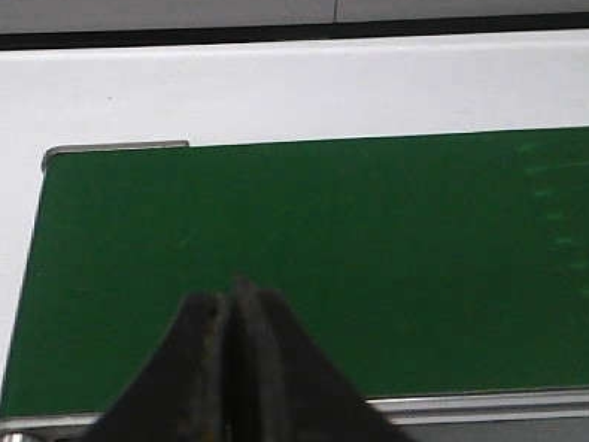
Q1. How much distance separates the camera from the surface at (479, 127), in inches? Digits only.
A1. 20.0

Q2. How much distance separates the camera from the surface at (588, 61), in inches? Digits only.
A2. 21.9

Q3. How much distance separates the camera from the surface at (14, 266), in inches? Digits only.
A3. 16.5

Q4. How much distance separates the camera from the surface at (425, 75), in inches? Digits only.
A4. 21.4

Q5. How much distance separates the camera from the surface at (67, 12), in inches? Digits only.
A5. 21.3

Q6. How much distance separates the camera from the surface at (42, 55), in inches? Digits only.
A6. 21.6

